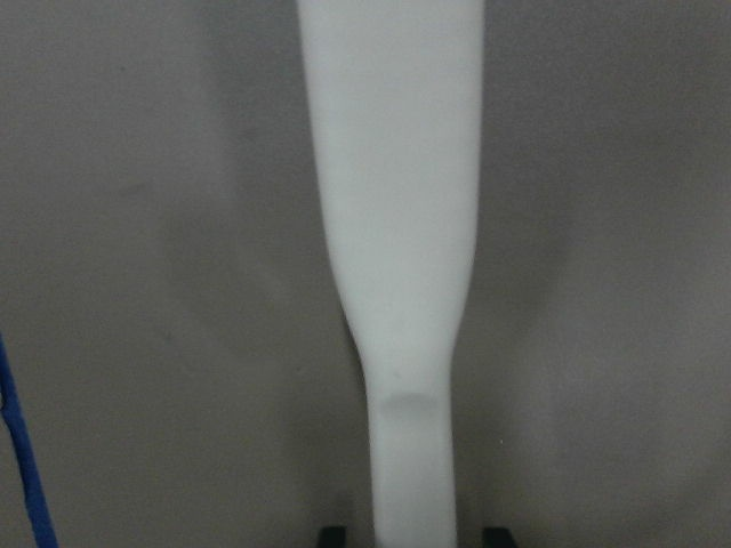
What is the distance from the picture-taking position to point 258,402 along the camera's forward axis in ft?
0.70

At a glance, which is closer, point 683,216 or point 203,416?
point 683,216

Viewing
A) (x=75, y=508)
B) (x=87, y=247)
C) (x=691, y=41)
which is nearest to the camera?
(x=691, y=41)

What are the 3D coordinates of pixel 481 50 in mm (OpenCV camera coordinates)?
(37, -73, 173)

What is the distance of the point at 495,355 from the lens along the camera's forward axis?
201 millimetres

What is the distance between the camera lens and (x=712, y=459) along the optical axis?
0.21m

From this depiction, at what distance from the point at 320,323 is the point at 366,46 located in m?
0.10

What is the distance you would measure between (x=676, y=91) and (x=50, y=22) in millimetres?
212

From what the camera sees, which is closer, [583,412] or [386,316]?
[386,316]

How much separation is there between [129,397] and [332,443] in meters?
0.09

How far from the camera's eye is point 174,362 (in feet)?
0.69

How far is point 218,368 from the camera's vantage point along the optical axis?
8.26 inches

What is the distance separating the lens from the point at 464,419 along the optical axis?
208 millimetres

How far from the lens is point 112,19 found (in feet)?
0.58

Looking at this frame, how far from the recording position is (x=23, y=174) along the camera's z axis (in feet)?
0.64

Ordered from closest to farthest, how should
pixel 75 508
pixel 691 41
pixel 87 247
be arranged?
1. pixel 691 41
2. pixel 87 247
3. pixel 75 508

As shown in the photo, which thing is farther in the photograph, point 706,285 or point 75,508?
point 75,508

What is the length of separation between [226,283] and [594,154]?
0.457 ft

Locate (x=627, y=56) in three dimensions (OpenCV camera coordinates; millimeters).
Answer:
(85, -70, 171)

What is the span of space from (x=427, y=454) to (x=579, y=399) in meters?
0.06

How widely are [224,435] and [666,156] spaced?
19.6 cm

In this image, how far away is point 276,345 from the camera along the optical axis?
205 millimetres

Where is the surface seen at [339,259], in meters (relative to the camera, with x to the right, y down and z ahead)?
(-0.009, -0.004, 0.180)
